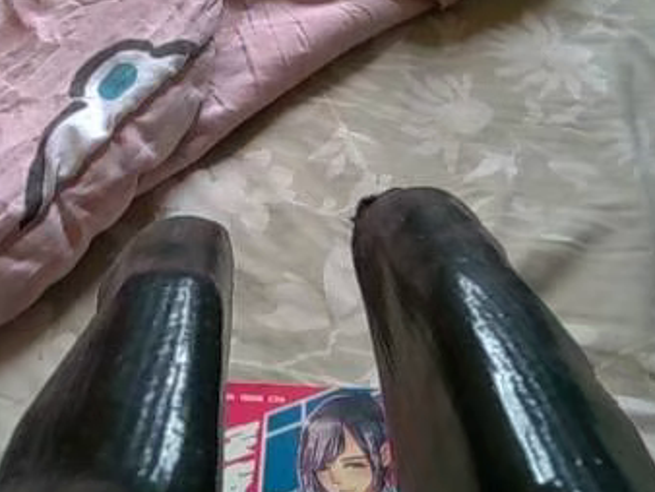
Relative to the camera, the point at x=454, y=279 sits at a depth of 74mm.
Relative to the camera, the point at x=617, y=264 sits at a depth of 401mm.
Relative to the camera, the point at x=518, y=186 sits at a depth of 428mm.
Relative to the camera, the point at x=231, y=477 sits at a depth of 310mm.
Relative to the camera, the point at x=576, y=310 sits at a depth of 382mm.
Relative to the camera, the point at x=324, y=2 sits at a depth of 472mm.
